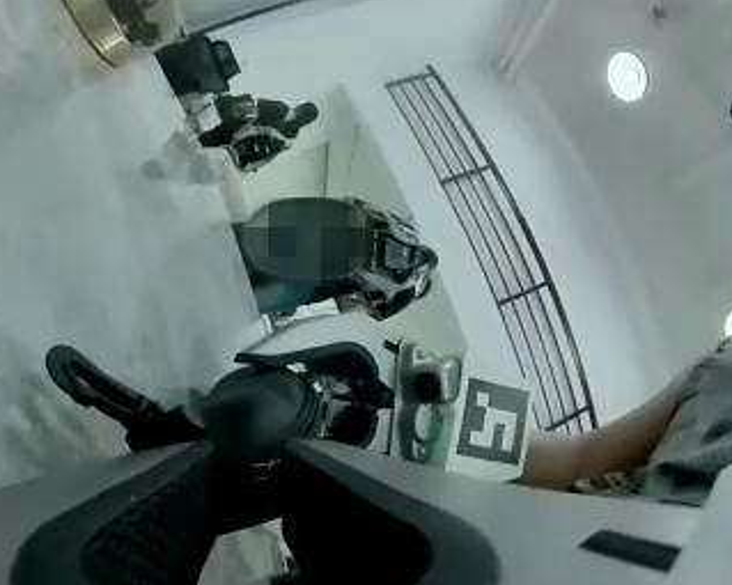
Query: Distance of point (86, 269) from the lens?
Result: 11.0 centimeters
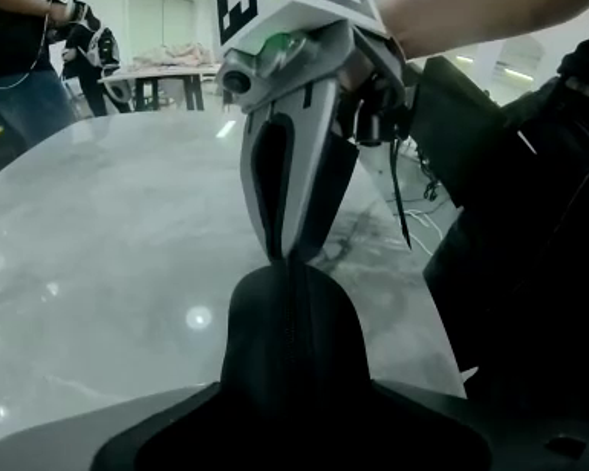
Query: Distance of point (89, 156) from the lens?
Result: 27.7 centimeters
